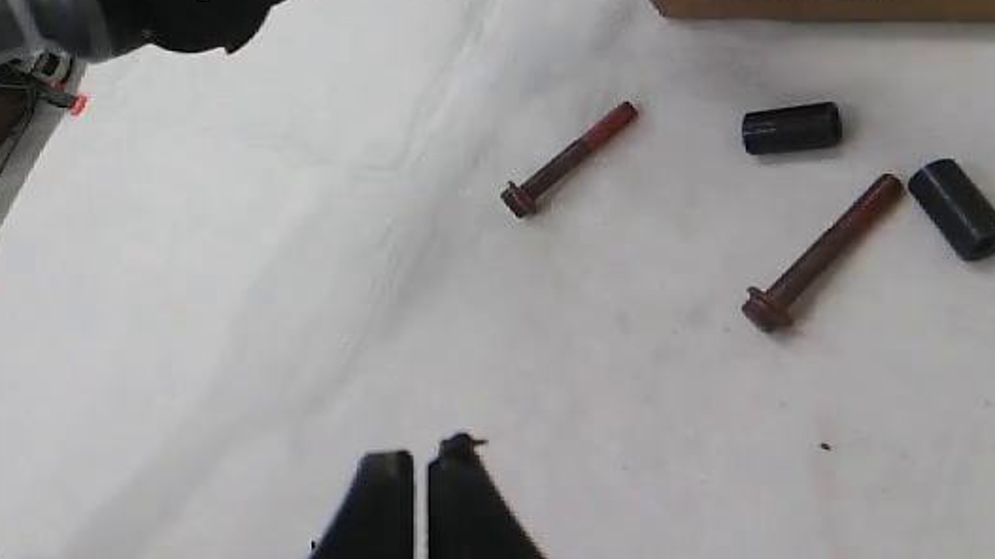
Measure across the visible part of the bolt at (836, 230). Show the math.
Physical span ≈ 7.3 cm
Edge pixels: (756, 323), (883, 176)
Span in the image = √((883 - 756)² + (323 - 176)²) = 194 px
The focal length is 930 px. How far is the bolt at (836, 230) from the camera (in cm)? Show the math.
Distance = focal length × physical span / span in the image = 930 × 7.3 / 194 = 35.0 cm
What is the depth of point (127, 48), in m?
0.34
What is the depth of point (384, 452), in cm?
46.5
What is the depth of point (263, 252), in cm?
56.6
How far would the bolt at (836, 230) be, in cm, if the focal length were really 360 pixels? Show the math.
Distance = focal length × physical span / span in the image = 360 × 7.3 / 194 = 13.5 cm
